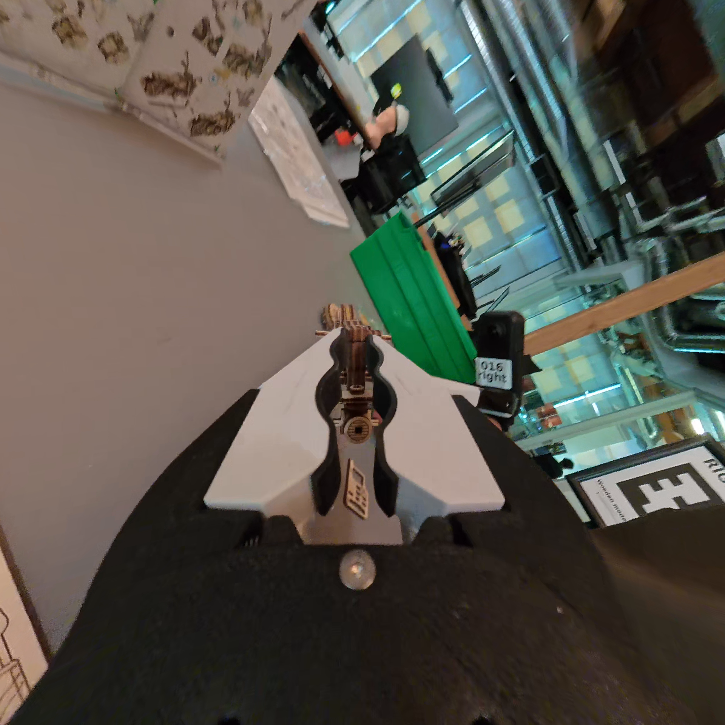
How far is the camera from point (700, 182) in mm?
2928

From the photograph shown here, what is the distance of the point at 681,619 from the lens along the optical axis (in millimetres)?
209

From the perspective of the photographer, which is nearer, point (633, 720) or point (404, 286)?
point (633, 720)

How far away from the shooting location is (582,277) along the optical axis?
15.167ft

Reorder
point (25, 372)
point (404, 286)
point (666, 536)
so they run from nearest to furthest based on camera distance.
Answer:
point (25, 372), point (666, 536), point (404, 286)

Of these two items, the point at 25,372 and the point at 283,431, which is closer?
the point at 283,431

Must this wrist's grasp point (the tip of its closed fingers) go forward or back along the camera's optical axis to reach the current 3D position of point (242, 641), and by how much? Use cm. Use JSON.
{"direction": "back", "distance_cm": 11.0}

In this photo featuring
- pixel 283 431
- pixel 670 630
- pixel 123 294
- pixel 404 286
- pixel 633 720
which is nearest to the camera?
pixel 633 720

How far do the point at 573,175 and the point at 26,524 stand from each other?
5.777 meters

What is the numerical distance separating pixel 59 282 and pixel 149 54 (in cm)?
15.9

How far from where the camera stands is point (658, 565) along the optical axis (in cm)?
25.6

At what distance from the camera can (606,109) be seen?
351.4 centimetres

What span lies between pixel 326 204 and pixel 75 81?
370 millimetres

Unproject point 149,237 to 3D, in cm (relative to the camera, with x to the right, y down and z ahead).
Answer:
(-11.9, -7.0, 17.0)

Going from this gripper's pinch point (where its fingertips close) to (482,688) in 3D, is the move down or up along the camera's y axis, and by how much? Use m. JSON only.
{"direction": "down", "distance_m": 0.056}

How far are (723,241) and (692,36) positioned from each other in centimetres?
171.3

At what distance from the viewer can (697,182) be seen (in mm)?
2969

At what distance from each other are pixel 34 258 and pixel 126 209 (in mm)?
62

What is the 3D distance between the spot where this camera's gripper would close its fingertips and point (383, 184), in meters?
3.405

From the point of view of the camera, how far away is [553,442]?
393.6 cm

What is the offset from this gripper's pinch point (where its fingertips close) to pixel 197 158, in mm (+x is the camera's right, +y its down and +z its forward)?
(-130, -146, 87)

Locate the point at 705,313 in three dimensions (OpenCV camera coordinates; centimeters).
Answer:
(321.8, -45.6, 285.7)

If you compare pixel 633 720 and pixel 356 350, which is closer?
pixel 633 720

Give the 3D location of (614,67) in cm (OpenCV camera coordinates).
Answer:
(284.2, -333.2, 343.5)

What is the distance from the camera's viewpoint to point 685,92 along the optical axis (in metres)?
2.786

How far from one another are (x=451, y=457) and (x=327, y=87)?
2887 mm

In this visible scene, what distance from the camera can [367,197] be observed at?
3154 millimetres
